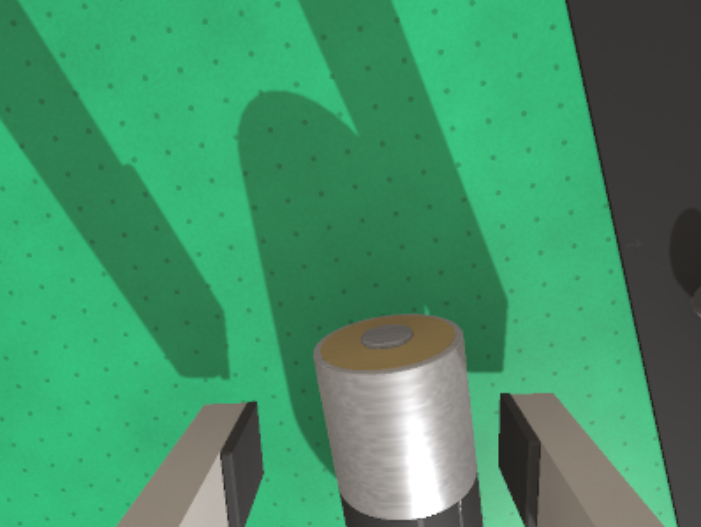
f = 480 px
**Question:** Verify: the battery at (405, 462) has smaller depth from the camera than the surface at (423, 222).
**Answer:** yes

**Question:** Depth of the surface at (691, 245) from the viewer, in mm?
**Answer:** Estimated at 112 mm.

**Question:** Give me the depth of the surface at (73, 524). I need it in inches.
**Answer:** I'd estimate 5.5 in.

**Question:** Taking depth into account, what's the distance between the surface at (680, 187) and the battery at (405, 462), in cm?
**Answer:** Straight line: 8.8 cm.

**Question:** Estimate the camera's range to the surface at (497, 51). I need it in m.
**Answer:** Close to 0.107 m.

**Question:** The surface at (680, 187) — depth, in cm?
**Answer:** The surface at (680, 187) sits about 11.0 cm away.

